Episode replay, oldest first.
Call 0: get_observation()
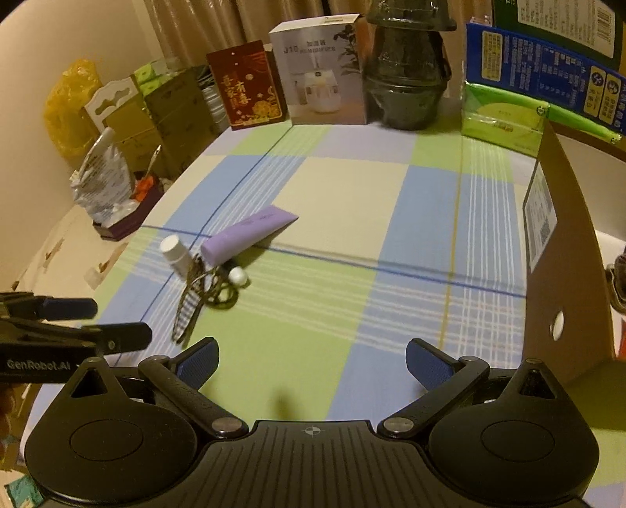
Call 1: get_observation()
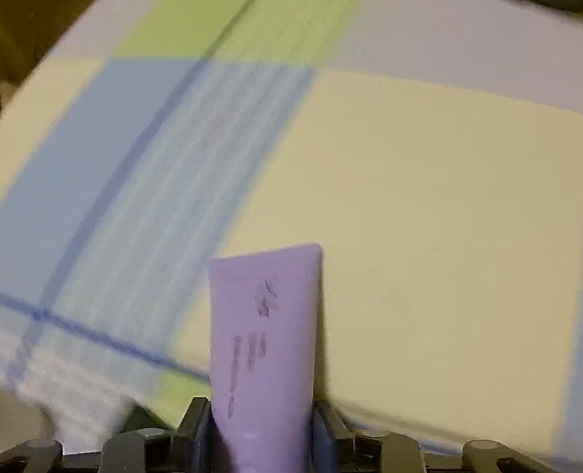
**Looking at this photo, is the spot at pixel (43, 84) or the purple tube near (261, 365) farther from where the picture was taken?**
spot at pixel (43, 84)

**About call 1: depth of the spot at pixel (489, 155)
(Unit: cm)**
20.8

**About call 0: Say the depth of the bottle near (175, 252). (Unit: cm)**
27.4

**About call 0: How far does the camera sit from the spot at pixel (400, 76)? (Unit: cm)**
32.6

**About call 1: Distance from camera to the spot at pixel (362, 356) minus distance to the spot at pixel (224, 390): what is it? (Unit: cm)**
4.1

